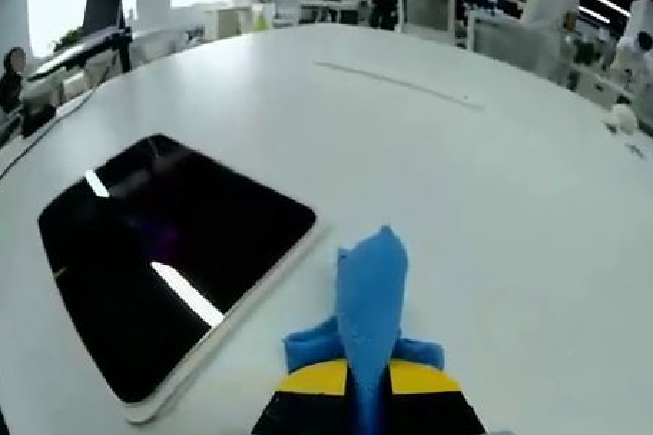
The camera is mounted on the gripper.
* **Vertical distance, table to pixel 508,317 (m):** 0.000
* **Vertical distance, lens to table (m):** 0.135
